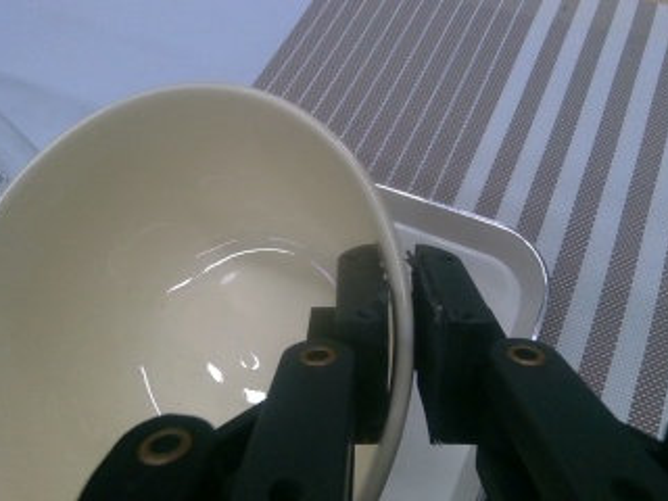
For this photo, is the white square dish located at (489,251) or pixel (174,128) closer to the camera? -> Pretty sure it's pixel (174,128).
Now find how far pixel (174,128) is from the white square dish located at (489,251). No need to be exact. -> Close to 6 in.
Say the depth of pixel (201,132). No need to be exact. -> 5 in.
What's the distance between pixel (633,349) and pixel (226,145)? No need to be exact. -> Around 7 in, point to point.
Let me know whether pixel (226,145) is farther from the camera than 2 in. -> Yep.
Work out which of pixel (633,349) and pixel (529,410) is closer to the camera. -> The closer one is pixel (529,410).
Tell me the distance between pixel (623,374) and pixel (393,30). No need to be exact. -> Just about 10 in.
